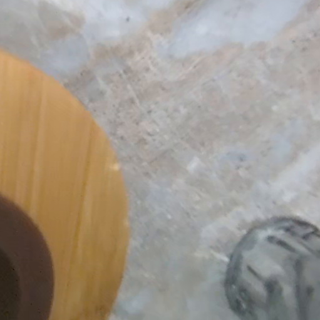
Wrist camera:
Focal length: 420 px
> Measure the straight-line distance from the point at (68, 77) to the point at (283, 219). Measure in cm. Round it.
About 7 cm.
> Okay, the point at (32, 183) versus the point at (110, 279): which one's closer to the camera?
The point at (32, 183).
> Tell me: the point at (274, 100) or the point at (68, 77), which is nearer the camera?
The point at (68, 77).
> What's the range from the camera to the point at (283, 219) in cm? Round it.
About 13 cm.
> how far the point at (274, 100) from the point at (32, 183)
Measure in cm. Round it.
About 7 cm.
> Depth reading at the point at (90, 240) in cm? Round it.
About 9 cm.
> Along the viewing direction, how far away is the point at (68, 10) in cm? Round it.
About 9 cm.
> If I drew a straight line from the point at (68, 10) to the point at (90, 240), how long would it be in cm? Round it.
About 5 cm.
